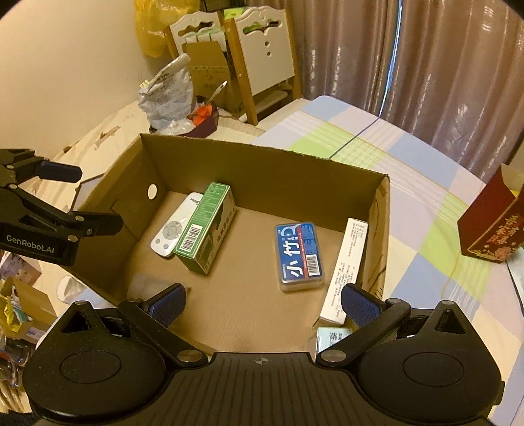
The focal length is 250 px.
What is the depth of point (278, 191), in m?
0.32
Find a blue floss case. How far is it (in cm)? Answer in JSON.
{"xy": [300, 256], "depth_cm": 29.5}
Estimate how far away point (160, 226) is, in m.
0.38
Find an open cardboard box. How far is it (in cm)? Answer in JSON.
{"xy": [262, 151], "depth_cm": 26.7}
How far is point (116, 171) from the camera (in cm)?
28.3
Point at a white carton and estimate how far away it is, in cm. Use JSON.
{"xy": [347, 269], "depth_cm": 23.9}
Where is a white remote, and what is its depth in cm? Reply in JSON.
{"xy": [170, 234], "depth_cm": 34.5}
